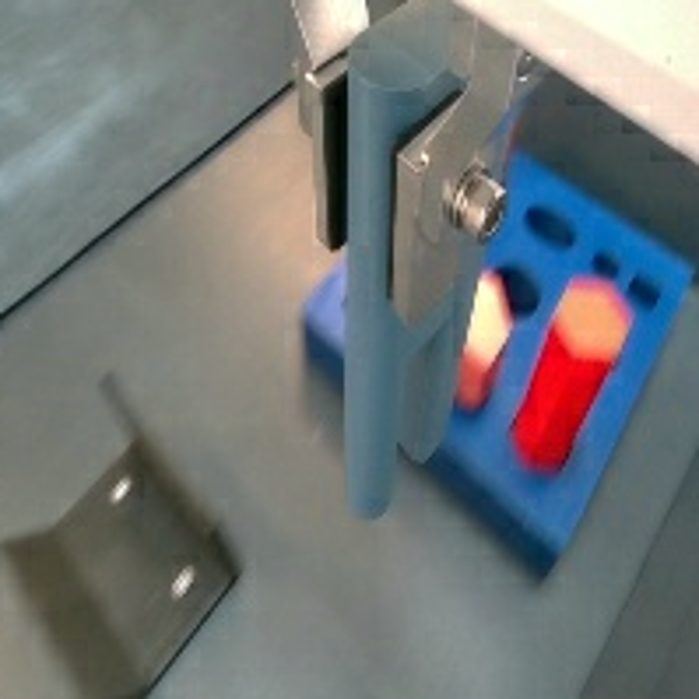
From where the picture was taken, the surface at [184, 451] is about 43 cm away.
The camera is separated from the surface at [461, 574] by 39 cm.
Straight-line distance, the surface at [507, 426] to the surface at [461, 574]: 9 cm.
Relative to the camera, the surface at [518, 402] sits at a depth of 39 cm.
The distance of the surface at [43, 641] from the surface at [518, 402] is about 35 cm.
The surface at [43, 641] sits 37 cm from the camera.
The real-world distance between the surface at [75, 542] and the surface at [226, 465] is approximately 11 cm.
